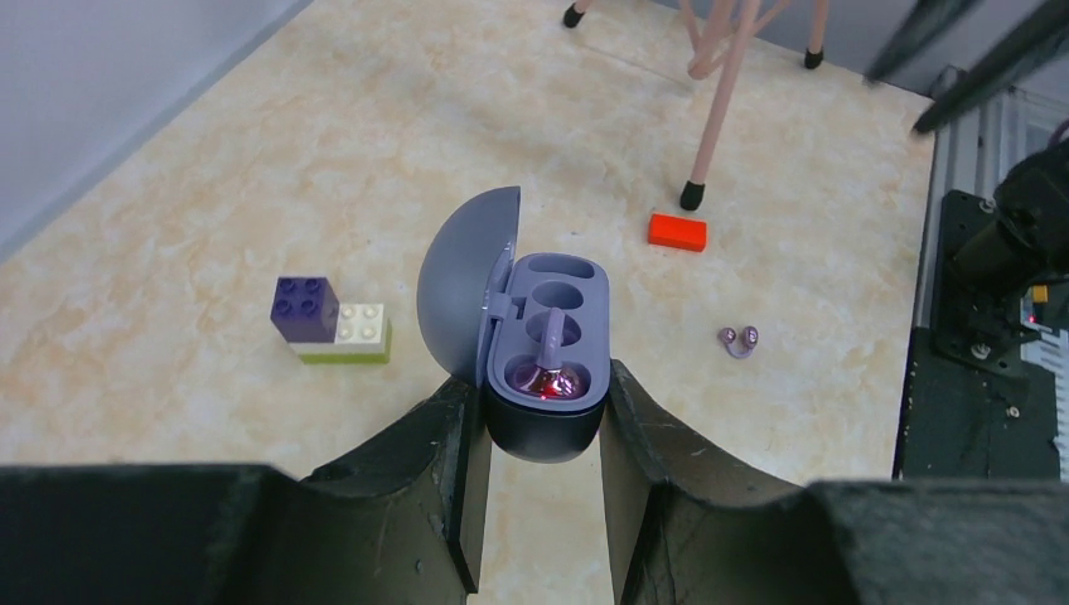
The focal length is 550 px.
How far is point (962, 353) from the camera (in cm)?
45.3
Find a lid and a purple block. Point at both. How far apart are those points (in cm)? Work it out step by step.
Lid: at (469, 257), depth ≈ 11.0 cm
Purple block: at (305, 305), depth ≈ 35.2 cm
Difference in the image plane ≈ 13.9 cm
Depth difference = 35.2 - 11.0 = 24.2 cm
Distance = √(difference in the image plane² + depth difference²) = √(13.9² + 24.2²) = 27.9 cm
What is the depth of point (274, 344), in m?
0.420
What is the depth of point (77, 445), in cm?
37.3
